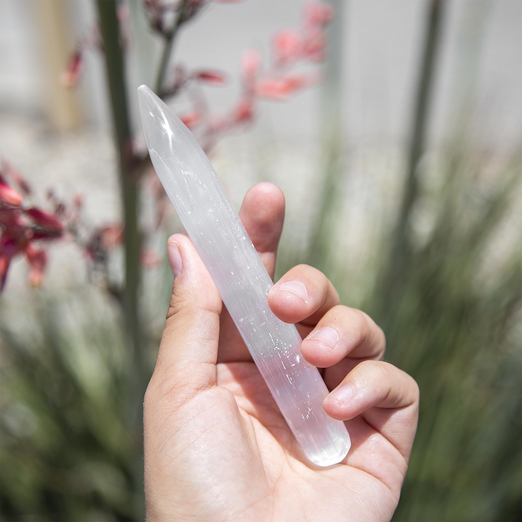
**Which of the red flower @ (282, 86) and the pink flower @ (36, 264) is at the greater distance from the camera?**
The red flower lies farther out.

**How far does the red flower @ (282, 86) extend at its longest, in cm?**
3 cm end to end.

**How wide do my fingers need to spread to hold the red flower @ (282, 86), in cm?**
Around 1 cm across.

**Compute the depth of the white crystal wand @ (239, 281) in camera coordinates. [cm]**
Its depth is about 28 cm.

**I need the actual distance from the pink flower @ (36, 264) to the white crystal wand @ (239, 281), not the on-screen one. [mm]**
Estimated: 89 mm.

